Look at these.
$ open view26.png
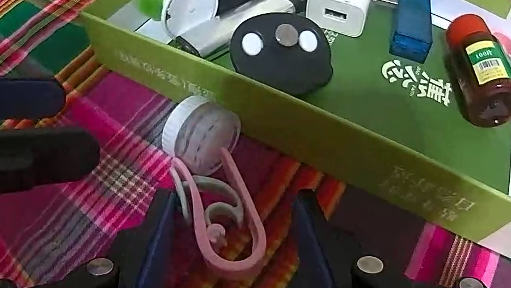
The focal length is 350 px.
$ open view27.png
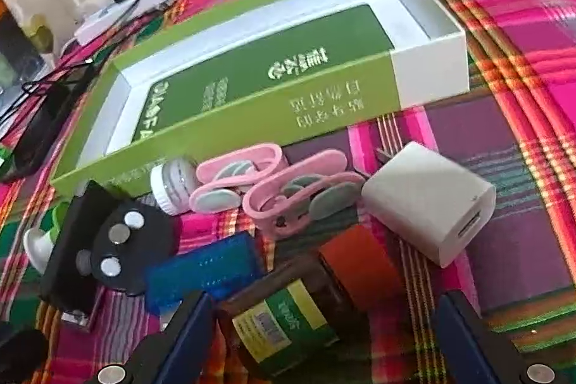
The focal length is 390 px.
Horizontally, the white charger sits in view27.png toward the right.
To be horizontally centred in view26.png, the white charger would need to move left.
